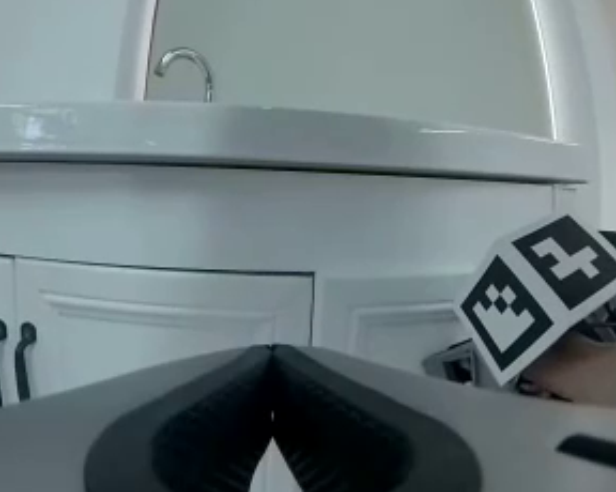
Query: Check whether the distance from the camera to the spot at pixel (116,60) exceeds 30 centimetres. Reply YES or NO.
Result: YES.
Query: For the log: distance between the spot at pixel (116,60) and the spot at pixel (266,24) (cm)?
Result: 47.6 centimetres.
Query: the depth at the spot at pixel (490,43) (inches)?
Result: 39.2 inches.
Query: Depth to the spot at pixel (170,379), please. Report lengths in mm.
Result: 87 millimetres.
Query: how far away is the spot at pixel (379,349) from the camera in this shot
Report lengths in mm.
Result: 318 millimetres.
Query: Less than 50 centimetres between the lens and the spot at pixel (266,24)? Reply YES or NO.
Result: NO.
